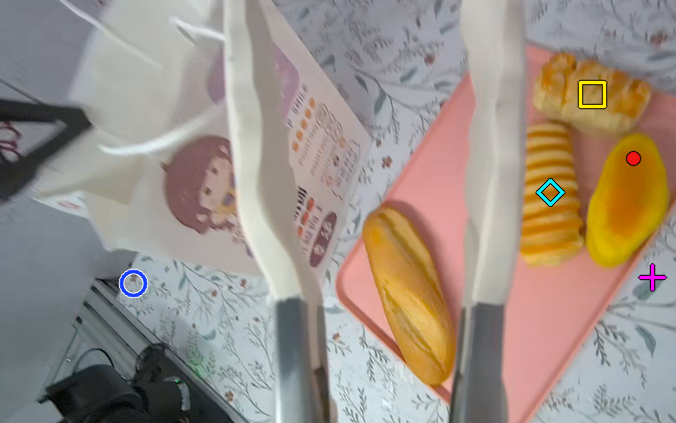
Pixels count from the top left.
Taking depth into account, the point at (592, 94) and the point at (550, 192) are 4 inches apart.
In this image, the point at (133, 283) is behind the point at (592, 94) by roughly 13 inches.
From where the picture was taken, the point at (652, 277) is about 11 inches away.
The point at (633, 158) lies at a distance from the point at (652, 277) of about 4 inches.
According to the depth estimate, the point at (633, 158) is 12 inches from the camera.
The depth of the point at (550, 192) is 13 inches.
